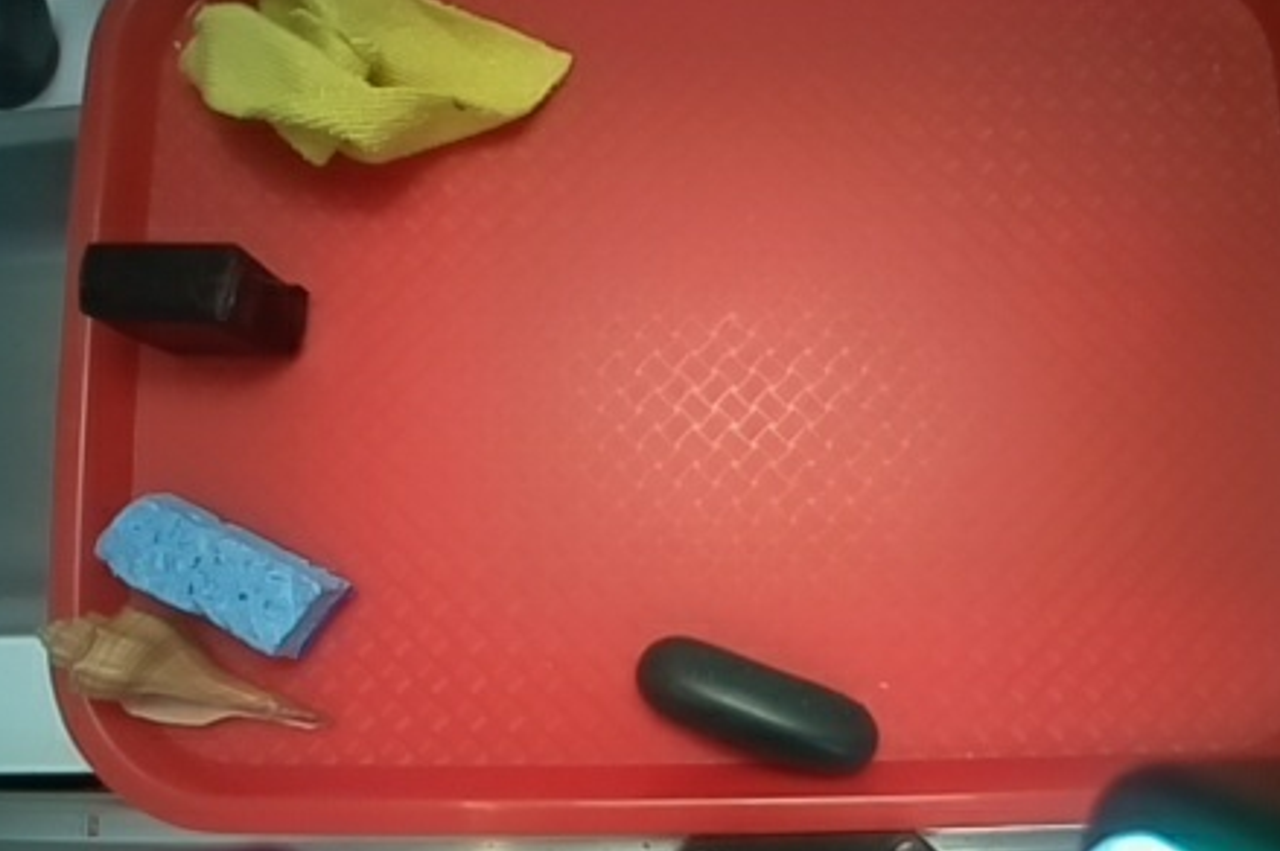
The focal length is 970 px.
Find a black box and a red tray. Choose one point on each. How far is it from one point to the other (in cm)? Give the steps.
Black box: pixel (196, 298), depth ≈ 25.4 cm
Red tray: pixel (718, 802), depth ≈ 27.1 cm
Difference in the image plane ≈ 19.8 cm
Depth difference = 27.1 − 25.4 = 1.7 cm
Distance = √(difference in the image plane² + depth difference²) = √(19.8² + 1.7²) = 19.9 cm
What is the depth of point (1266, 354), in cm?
29.7
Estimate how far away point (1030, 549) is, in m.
0.291
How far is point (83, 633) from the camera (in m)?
0.259
